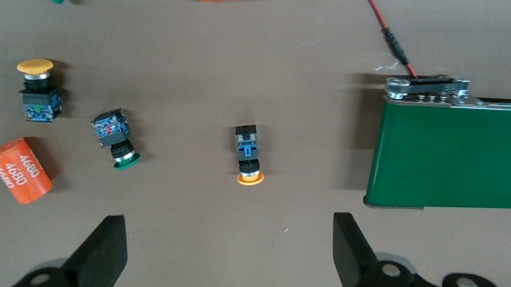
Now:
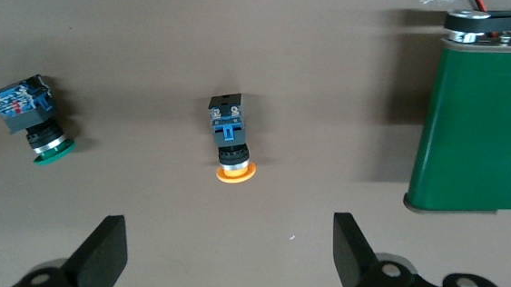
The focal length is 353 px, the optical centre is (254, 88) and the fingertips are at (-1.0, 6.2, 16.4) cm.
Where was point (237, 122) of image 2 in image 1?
[254, 144]
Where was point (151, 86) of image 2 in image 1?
[195, 118]
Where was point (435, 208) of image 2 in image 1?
[383, 205]
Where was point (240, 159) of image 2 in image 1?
[254, 169]
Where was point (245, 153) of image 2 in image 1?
[257, 165]
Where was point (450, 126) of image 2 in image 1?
[389, 151]
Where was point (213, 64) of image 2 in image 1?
[238, 105]
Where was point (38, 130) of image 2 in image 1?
[119, 146]
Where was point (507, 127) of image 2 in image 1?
[426, 153]
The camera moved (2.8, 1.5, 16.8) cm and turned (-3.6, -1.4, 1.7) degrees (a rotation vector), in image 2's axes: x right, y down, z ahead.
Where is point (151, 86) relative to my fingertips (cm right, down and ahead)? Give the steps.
Same point in image 1: (195, 118)
Lens distortion: small
Corrected for the turn = (195, 118) rotated by (3.6, 1.4, -1.7) degrees = (205, 97)
Disparity in x = 205 - 151 = 54 px
Pixels from centre = 205 - 254 = -49 px
Depth = (focal length * move right - pixels from centre * move ahead) / disparity = (353 * 2.8 - (-49) * 16.8) / 54 = (988.4 - (-823.2)) / 54 = 1811.6 / 54 = 33.5 cm
Right of the camera = (x - centre x) * depth / focal length = (151 - 254) * 33.5 / 353 = -9.8 cm
Down from the camera = (y - centre y) * depth / focal length = (86 - 88) * 33.5 / 353 = -0.2 cm
From the fingertips = (right, down, depth) - fingertips = (-9.8, -0.2, 33.5) - (-1.0, 6.2, 16.4) = (-8.8, -6.4, 17.1) cm
If I closed now, would that point be between the fingertips? no
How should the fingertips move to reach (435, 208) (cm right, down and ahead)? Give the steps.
Same point in image 1: (383, 205)
Lens distortion: small
Corrected for the turn = (383, 205) rotated by (3.6, 1.4, -1.7) degrees = (393, 178)
Disparity in x = 393 - 435 = -42 px
Pixels from centre = 393 - 254 = 139 px
Depth = (focal length * move right - pixels from centre * move ahead) / disparity = (353 * 2.8 - 139 * 16.8) / (-42) = (988.4 - 2335.2) / (-42) = -1346.8 / (-42) = 32.1 cm
Right of the camera ≈ 16.6 cm
Down from the camera ≈ 11.0 cm
From the fingertips = (right, down, depth) - fingertips = (16.6, 11.0, 32.1) - (-1.0, 6.2, 16.4) = (17.6, 4.8, 15.7) cm
If I closed now, would that point be between the fingertips? no
